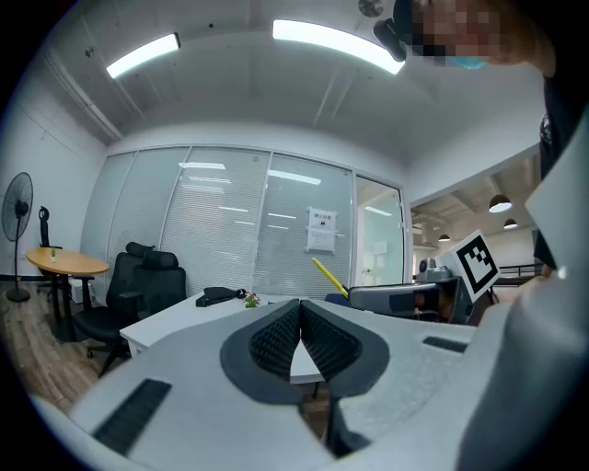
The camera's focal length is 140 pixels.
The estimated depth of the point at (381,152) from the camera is 188.0 cm.
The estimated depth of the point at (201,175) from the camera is 134.8 cm.
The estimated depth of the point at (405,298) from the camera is 12.0 cm.
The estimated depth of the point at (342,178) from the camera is 166.1 cm.
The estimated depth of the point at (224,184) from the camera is 138.2 cm.
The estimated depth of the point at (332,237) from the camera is 150.0 cm.
